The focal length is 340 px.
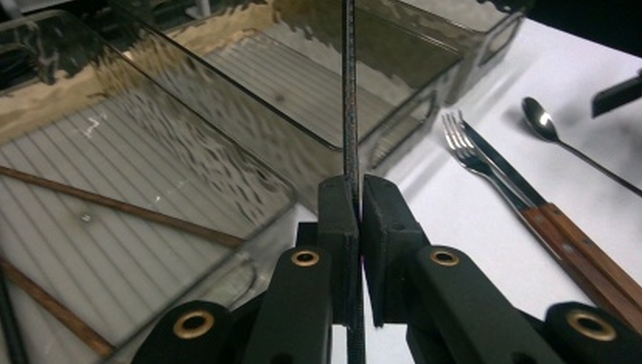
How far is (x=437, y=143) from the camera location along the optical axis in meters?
0.30

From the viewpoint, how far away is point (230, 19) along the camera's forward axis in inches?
14.88

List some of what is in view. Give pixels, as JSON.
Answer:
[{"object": "chopstick", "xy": [350, 95]}]

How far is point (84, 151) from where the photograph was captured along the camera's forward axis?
0.875 ft

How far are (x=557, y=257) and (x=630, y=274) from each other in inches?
2.08

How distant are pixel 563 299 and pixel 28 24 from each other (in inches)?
16.78

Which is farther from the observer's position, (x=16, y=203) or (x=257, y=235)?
(x=16, y=203)

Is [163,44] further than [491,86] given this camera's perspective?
No

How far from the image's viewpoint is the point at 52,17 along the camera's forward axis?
0.26 metres

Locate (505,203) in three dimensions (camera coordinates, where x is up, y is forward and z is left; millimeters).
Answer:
(-17, 267, -148)

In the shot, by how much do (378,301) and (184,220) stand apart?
0.600 ft

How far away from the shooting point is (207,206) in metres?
0.24

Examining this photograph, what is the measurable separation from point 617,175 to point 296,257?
1.156 ft

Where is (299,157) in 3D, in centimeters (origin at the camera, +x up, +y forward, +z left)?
(1.5, 21.3, 1.4)

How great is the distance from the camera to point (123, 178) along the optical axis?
0.25 m

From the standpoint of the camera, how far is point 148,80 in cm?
21.6

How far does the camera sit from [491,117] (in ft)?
1.10

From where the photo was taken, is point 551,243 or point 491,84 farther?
point 491,84
